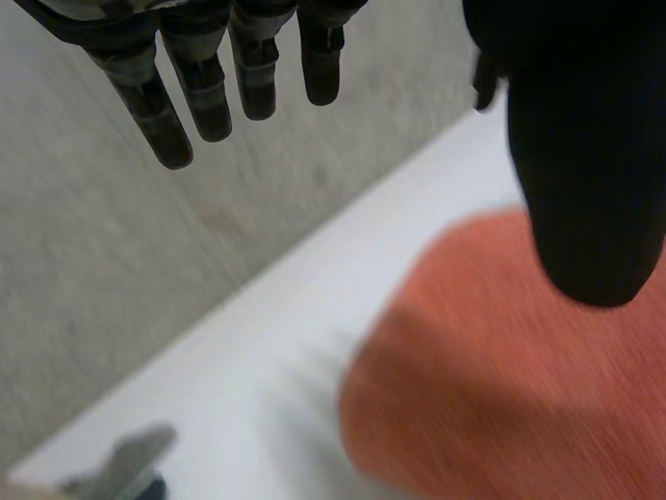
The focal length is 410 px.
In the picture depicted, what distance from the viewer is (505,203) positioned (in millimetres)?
399

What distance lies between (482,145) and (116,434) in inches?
23.37

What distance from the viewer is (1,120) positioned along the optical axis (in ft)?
1.575

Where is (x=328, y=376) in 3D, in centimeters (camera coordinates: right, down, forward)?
(-0.4, 9.4, 31.3)

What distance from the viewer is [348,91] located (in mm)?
696

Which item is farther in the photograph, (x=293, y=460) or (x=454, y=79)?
(x=454, y=79)

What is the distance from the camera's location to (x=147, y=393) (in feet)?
1.599

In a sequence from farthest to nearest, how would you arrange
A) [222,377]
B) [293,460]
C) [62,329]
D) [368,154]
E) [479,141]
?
[368,154], [479,141], [62,329], [222,377], [293,460]

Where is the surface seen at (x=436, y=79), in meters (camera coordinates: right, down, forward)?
(0.198, -0.336, 0.786)

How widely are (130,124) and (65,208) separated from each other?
0.454 feet

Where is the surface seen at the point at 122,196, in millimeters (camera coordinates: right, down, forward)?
(-285, -77, 546)

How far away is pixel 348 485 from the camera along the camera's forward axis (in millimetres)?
222

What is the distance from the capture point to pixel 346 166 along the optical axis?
2.313 feet

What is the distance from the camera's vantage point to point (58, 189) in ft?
1.679

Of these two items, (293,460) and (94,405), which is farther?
(94,405)

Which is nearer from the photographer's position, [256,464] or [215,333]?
[256,464]

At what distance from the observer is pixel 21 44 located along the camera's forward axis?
484 millimetres

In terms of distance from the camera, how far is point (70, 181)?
0.517 metres

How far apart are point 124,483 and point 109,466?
22 mm

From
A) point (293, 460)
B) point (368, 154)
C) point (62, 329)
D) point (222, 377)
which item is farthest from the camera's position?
point (368, 154)

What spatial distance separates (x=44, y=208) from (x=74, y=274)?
89mm

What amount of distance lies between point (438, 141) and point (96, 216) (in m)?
0.580

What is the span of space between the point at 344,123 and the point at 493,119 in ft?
0.822
